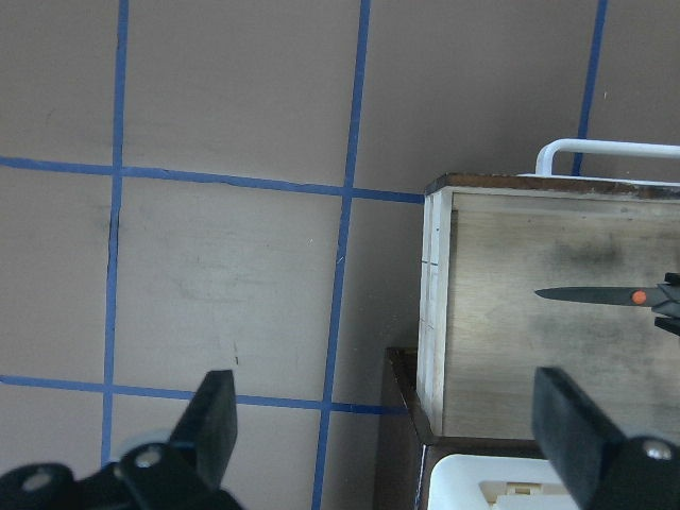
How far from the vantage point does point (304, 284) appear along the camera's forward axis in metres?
0.53

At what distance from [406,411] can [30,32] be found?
513mm

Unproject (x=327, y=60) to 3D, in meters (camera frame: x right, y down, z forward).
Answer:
(-0.021, -0.197, 0.505)

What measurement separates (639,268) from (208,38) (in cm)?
45.8

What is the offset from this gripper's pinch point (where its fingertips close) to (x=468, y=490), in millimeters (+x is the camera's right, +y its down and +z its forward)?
(62, 107, 145)

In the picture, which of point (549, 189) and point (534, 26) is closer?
point (549, 189)

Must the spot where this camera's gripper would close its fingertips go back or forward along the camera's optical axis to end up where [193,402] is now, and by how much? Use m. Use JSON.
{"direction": "back", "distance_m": 0.035}

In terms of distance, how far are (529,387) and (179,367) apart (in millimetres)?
357

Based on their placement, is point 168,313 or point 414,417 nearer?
point 414,417

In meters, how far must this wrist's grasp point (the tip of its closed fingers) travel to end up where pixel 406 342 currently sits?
0.39

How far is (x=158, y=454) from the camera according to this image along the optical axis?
0.10 metres

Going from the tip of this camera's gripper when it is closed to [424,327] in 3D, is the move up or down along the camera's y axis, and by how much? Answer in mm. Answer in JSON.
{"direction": "down", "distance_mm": 25}

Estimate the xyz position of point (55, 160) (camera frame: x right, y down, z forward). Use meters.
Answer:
(-0.300, -0.095, 0.508)

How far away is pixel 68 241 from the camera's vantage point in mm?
519

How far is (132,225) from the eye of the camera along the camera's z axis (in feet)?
1.70

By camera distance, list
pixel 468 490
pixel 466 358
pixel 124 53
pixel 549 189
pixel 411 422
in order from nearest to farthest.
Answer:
pixel 468 490
pixel 549 189
pixel 411 422
pixel 466 358
pixel 124 53

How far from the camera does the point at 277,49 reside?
502 millimetres

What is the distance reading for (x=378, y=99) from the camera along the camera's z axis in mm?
511

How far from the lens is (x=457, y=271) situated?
41.7cm

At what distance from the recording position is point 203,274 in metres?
0.53

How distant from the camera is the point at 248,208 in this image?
1.708ft

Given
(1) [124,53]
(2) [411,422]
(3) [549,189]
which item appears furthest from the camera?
(1) [124,53]

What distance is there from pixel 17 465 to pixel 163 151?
385mm

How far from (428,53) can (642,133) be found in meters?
0.24

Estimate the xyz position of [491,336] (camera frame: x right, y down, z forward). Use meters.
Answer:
(0.120, 0.070, 0.419)

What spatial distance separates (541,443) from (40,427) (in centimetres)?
57.9
